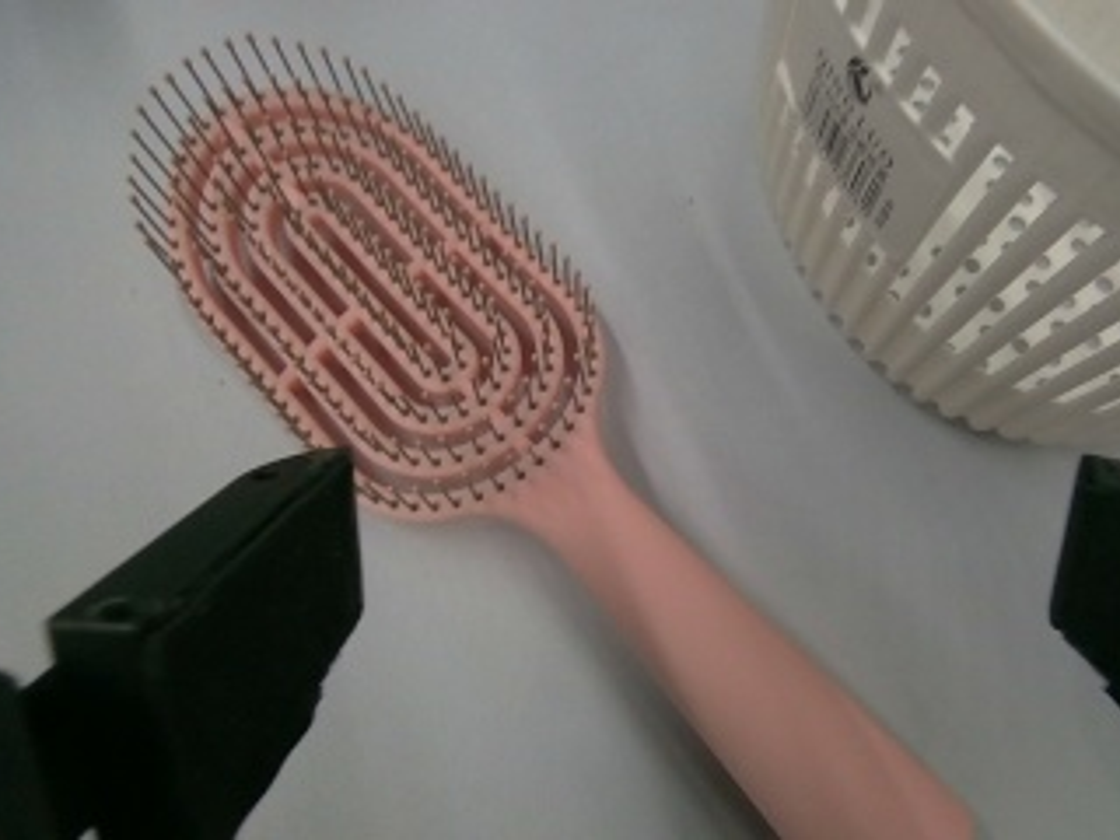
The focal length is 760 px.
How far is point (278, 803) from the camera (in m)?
0.156
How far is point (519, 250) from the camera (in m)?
0.190
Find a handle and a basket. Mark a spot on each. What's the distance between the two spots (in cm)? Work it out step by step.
Handle: at (827, 775), depth ≈ 13.8 cm
Basket: at (1069, 169), depth ≈ 10.2 cm
Difference across the image ≈ 10.1 cm
Depth difference = 13.8 - 10.2 = 3.6 cm
Distance = sqrt(difference across the image^2 + depth difference^2) = sqrt(10.1^2 + 3.6^2) = 10.7 cm
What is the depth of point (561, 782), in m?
0.159
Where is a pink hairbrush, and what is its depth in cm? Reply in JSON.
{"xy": [379, 288], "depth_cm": 18.0}
